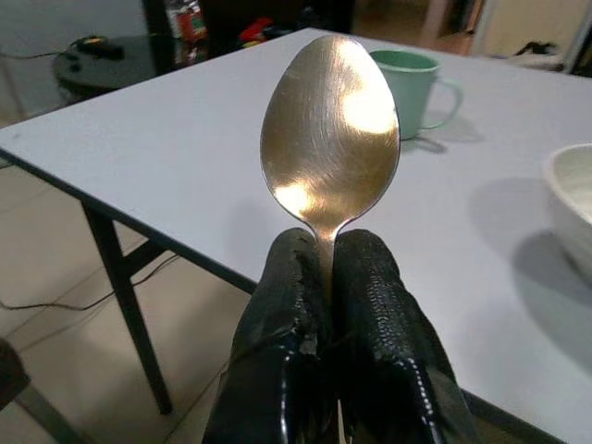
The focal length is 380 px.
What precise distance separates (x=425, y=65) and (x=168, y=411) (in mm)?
812

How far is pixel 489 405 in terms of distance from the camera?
0.19 metres

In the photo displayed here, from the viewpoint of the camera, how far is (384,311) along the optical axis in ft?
0.21

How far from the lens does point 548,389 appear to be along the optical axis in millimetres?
197

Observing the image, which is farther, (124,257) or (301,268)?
(124,257)

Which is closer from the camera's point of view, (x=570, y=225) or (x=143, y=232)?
(x=570, y=225)

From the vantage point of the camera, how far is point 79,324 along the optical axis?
0.93m

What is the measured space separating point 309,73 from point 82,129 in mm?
376

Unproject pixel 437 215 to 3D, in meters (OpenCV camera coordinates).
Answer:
(0.116, -0.002, 0.307)

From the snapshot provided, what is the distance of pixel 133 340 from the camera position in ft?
2.22

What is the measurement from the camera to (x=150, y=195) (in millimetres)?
315

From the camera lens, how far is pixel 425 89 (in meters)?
0.38

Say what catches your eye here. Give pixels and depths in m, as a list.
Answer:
- spoon (330, 140): 0.111 m

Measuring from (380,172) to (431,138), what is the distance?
33.9cm

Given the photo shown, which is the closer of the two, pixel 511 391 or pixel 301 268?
pixel 301 268

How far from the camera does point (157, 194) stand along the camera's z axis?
316 mm

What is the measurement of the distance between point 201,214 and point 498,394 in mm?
228

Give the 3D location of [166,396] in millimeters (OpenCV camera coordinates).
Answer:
(-272, 375, 785)
